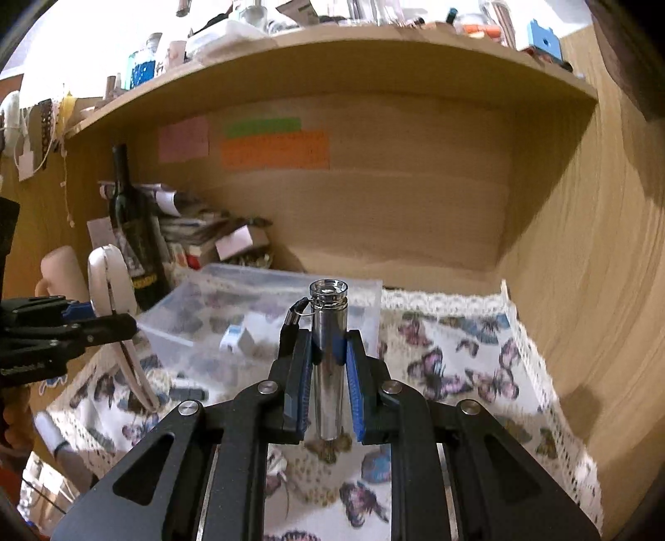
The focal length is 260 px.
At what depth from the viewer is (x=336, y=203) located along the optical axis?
427 millimetres

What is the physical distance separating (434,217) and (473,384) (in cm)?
27.3

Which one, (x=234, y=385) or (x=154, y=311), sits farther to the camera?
(x=154, y=311)

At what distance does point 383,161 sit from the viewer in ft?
1.238

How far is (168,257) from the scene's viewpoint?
1.310 ft

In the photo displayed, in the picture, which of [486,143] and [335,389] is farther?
[486,143]

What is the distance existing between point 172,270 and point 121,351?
0.985 ft

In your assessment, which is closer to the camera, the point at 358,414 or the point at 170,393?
the point at 358,414

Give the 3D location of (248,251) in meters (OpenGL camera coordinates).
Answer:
(-0.135, 0.043, -0.434)

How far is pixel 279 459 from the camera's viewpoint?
183mm

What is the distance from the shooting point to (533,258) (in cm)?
27.3

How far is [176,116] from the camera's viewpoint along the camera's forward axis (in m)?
0.362

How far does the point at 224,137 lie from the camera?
404 mm

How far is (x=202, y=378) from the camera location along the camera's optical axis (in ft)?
0.802

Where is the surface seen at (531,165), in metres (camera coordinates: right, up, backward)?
(0.300, 0.162, -0.258)

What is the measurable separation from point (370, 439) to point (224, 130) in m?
0.505

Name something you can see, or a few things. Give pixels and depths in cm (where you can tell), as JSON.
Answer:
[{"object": "wooden shelf", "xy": [332, 58], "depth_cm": 18.3}, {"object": "clear plastic box", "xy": [266, 308]}, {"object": "wooden side wall", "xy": [582, 249]}, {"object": "small silver metal flashlight", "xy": [328, 357], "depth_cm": 11.1}, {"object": "lamp", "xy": [110, 283], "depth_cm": 12.7}]

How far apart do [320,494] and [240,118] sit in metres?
0.537
